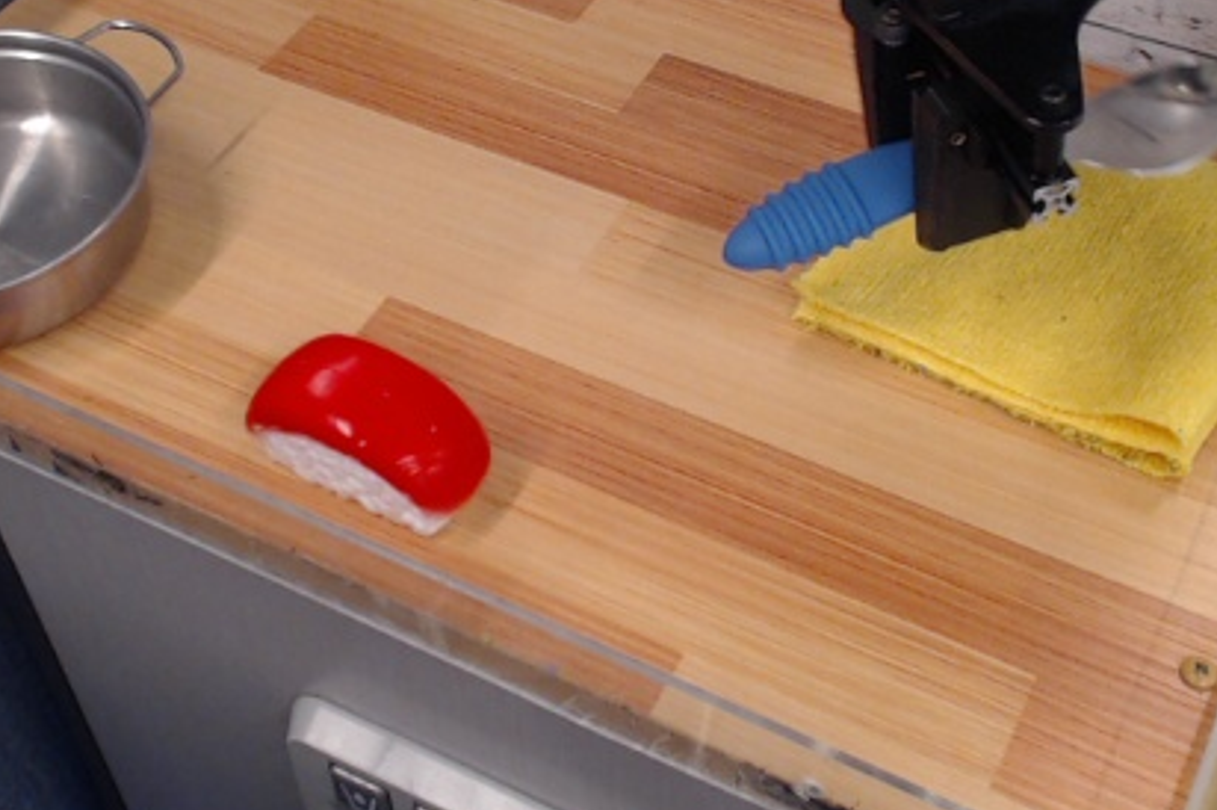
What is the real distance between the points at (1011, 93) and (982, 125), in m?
0.022
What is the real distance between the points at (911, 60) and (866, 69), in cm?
1.1
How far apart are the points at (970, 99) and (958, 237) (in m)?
0.040
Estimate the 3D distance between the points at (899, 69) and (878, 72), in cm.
0.5
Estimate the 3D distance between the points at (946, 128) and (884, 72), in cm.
4.4
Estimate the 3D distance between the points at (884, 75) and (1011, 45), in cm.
5.5
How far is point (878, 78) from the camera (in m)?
0.424
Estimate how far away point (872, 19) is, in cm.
41.3
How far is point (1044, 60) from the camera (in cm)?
36.8
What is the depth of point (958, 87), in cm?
38.7
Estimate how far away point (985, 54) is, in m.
0.371
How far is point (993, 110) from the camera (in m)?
0.381
